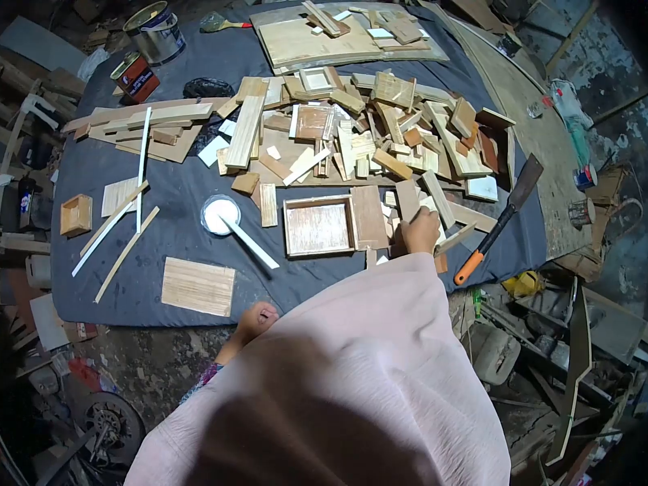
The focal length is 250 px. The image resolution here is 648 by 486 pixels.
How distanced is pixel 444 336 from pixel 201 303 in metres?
0.52

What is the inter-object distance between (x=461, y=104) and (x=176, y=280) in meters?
0.88

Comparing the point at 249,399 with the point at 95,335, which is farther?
the point at 95,335

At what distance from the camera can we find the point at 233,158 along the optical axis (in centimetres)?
51.7

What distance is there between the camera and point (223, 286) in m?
0.54

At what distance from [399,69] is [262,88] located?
0.47m

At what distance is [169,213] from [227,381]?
0.50 meters

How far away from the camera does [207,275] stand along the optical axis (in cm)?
53.5

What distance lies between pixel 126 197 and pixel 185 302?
35.2 centimetres

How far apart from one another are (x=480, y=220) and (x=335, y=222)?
412 mm

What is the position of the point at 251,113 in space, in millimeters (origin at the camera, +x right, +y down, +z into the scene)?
(-174, -319, 534)

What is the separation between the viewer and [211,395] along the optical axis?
0.20 m

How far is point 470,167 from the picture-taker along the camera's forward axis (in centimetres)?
54.7

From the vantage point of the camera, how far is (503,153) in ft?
2.02

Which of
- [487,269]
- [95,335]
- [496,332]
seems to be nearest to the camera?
[487,269]

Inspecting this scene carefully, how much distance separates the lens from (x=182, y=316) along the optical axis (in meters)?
0.53

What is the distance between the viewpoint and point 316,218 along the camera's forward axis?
57.2cm

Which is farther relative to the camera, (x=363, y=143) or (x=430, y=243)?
(x=363, y=143)

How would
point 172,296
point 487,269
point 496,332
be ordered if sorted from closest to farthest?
1. point 172,296
2. point 487,269
3. point 496,332

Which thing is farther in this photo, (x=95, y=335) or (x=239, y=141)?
(x=95, y=335)

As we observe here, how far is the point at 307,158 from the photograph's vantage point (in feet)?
1.89

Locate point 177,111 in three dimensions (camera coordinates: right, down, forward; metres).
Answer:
(-0.408, -0.379, 0.544)

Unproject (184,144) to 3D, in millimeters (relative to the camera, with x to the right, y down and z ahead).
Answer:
(-378, -275, 567)
